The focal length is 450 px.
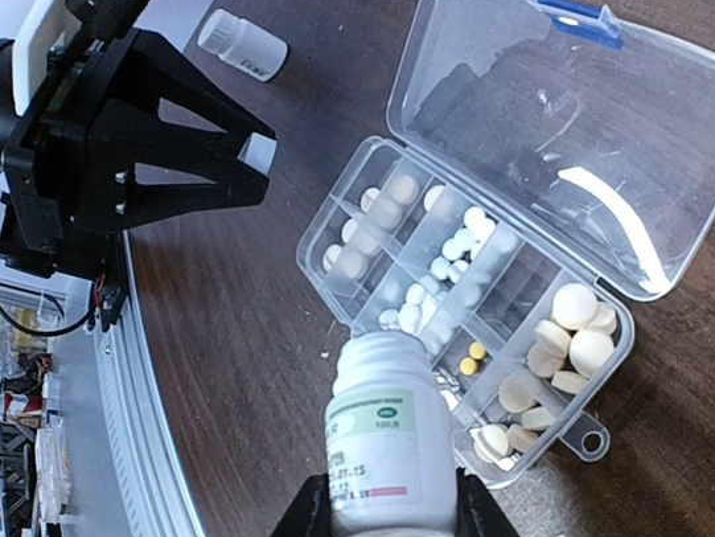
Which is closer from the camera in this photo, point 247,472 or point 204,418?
point 247,472

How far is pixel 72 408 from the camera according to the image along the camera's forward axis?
1.757 ft

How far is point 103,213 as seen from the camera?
0.17 metres

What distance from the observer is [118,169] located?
0.15m

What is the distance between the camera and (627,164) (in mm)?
119

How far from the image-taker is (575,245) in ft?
0.42

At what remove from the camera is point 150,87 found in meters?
0.17

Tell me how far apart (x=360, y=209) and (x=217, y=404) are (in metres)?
0.15

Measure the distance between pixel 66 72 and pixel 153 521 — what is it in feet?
0.99

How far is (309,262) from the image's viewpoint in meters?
0.20

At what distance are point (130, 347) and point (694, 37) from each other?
17.84 inches

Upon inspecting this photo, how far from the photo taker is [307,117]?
0.823ft

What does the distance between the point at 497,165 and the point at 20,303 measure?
0.82 m

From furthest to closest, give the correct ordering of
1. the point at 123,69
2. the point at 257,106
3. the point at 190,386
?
the point at 257,106 → the point at 190,386 → the point at 123,69

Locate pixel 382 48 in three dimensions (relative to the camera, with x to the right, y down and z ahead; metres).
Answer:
(0.012, -0.116, 0.218)

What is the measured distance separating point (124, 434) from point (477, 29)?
405 mm

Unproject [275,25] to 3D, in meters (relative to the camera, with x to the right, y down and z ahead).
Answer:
(-0.069, -0.196, 0.325)

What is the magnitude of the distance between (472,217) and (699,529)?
125 millimetres

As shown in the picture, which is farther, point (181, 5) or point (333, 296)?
point (181, 5)

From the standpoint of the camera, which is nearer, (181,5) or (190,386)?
(190,386)

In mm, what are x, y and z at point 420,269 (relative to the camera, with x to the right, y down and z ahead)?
(24, 0, 166)

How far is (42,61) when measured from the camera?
0.401 feet

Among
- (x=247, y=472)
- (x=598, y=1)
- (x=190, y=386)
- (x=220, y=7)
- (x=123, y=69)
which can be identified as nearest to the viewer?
(x=598, y=1)
